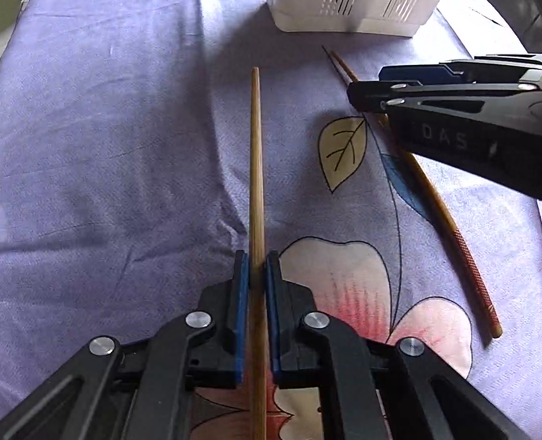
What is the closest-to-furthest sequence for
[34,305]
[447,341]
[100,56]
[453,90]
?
[453,90] < [34,305] < [447,341] < [100,56]

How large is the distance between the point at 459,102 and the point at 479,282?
124 mm

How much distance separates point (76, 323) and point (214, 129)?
0.132 meters

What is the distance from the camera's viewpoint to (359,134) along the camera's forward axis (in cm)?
17.8

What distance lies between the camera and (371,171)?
17.3 cm

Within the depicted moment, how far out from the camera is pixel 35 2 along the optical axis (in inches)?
7.44

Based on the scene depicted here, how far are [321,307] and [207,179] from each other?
8.8 centimetres

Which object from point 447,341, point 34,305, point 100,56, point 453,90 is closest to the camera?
point 453,90

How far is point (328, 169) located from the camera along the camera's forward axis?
16.9 centimetres

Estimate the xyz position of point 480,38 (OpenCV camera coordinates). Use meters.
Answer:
(0.245, -0.196, 0.242)

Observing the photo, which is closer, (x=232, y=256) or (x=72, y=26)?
(x=232, y=256)

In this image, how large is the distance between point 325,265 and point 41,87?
0.749 ft

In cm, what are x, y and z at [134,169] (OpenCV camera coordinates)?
(-7.5, -2.7, 15.6)

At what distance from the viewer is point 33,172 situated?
14.6cm

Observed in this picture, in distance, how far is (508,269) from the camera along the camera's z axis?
0.552 feet

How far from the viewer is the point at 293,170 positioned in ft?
0.546

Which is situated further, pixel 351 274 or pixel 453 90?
pixel 351 274

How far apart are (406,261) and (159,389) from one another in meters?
0.145

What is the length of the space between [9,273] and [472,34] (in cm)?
46.1

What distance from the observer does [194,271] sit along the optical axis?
14.6cm

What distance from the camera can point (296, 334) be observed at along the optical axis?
8.0cm

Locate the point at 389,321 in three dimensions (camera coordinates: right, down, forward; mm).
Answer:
(63, 56, 151)
